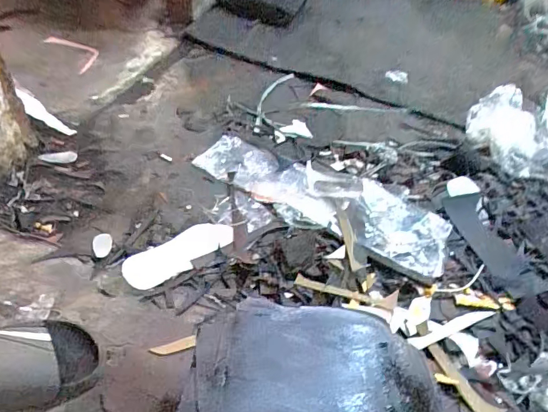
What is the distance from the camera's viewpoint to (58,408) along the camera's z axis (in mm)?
502

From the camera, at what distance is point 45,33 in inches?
50.05

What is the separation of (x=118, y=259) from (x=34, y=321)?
18.2cm

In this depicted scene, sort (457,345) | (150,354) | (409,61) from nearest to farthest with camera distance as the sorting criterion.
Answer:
(150,354)
(457,345)
(409,61)

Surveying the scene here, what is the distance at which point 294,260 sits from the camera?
765 mm

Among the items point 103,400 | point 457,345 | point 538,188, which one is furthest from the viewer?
point 538,188

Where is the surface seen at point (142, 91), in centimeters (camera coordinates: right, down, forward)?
(-37.0, -32.2, 116.9)

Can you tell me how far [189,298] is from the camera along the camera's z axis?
688mm

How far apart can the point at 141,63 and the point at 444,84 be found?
0.924 metres

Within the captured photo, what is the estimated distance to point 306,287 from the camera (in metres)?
0.714

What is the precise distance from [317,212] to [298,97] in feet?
1.478

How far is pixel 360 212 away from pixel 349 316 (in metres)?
0.332

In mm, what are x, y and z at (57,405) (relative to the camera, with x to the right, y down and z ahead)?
(-262, 241, 502)

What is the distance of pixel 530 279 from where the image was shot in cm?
72.0

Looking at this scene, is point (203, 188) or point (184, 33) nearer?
point (203, 188)

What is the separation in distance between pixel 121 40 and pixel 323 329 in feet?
3.843

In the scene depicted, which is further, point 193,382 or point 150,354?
point 150,354

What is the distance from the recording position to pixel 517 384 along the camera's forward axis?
618mm

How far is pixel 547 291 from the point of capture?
2.290 feet

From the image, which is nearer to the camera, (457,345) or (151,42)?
(457,345)

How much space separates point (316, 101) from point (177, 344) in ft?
2.495

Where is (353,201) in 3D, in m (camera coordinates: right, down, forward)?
(0.161, -0.009, 0.844)

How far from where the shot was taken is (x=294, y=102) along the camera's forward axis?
42.50 inches
